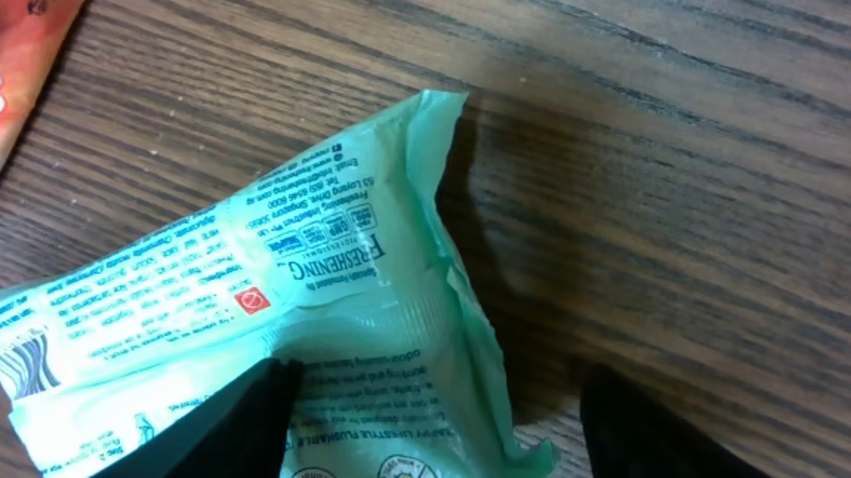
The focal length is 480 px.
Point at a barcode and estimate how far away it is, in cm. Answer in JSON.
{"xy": [19, 364], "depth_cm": 10.0}
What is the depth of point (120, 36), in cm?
11.1
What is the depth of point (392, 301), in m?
0.081
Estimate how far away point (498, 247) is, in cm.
10.1
